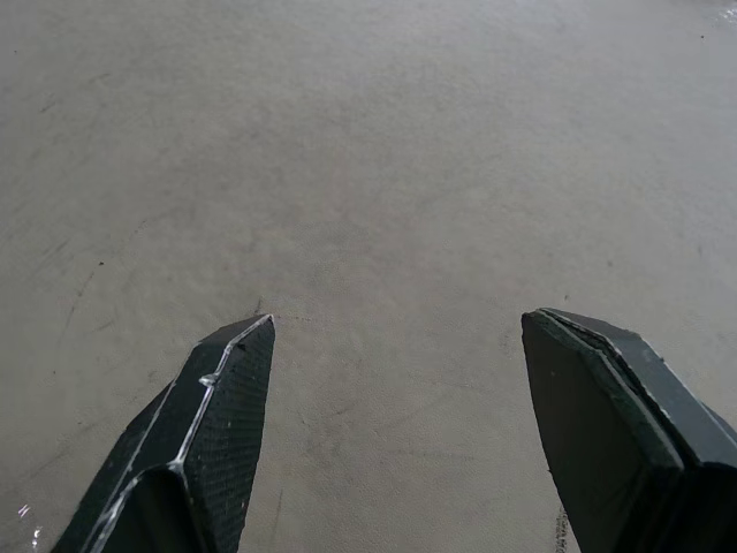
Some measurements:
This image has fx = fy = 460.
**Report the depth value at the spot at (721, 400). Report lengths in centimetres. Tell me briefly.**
In this image, the depth of the spot at (721, 400) is roughly 13.0 centimetres.

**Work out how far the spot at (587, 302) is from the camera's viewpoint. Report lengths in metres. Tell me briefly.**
The camera sees the spot at (587, 302) at a depth of 0.145 metres.

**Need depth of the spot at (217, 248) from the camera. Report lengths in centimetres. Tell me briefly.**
The spot at (217, 248) is at a depth of 14.3 centimetres.

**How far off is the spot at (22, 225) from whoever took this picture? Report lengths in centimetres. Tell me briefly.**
The spot at (22, 225) lies at roughly 14.1 centimetres from the camera.

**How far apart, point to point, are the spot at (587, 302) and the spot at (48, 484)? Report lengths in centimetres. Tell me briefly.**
The real-world distance between the spot at (587, 302) and the spot at (48, 484) is approximately 15.6 centimetres.

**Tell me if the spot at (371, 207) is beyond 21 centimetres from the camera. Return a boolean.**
false

